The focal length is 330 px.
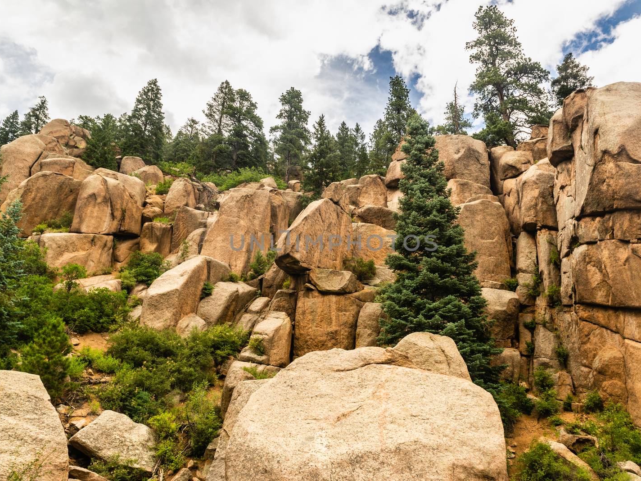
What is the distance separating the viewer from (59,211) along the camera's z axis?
79.0 feet

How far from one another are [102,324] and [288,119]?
38542mm

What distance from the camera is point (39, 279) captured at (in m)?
18.0

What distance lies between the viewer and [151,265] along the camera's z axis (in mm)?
21862

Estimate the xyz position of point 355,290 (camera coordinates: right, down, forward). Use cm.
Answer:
(196, 273, 1788)

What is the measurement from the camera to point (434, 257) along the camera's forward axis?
1367 centimetres

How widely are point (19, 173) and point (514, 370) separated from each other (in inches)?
1491

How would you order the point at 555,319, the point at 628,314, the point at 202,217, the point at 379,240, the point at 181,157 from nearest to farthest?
the point at 628,314 → the point at 555,319 → the point at 379,240 → the point at 202,217 → the point at 181,157

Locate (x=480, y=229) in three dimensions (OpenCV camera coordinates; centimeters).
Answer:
(1001, -69, 2016)

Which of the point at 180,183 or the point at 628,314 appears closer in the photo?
the point at 628,314

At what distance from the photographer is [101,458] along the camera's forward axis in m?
9.18

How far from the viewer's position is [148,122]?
142 ft

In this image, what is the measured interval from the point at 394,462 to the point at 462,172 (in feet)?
79.0

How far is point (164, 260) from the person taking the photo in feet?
77.6

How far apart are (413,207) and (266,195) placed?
41.9 ft

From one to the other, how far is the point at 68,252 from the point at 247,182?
1788 cm

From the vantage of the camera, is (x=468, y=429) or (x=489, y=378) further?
(x=489, y=378)

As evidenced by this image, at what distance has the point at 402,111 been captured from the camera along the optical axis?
3866cm

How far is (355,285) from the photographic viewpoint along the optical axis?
1796 centimetres

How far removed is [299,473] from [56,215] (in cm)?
2653

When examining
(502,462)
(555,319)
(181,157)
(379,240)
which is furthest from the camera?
(181,157)

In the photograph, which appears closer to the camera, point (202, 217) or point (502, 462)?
point (502, 462)

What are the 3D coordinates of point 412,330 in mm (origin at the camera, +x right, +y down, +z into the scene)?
(3752, 3654, 13268)
